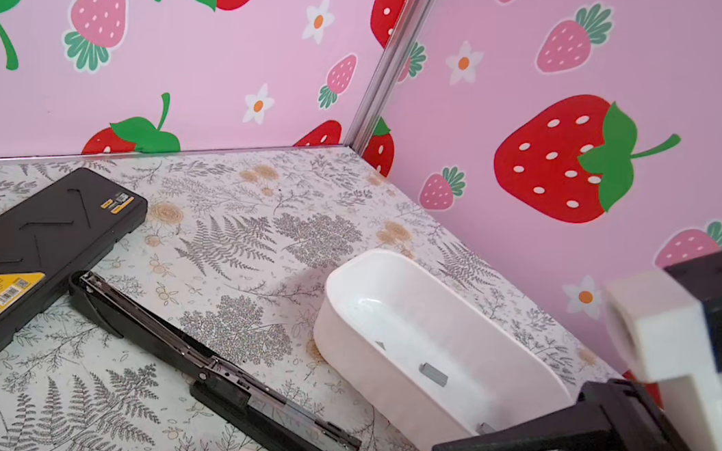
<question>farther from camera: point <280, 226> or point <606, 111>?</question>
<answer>Point <606, 111>.</answer>
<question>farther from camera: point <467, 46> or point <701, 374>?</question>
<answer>Point <467, 46>.</answer>
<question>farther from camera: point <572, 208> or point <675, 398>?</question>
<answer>Point <572, 208>.</answer>
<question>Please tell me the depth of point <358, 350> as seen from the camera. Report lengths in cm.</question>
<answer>42.1 centimeters.</answer>
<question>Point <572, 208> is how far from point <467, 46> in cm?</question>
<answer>29.9 centimeters.</answer>
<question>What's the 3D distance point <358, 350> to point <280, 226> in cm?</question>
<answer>24.2 centimeters.</answer>
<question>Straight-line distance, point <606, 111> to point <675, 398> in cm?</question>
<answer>61.4 centimeters.</answer>
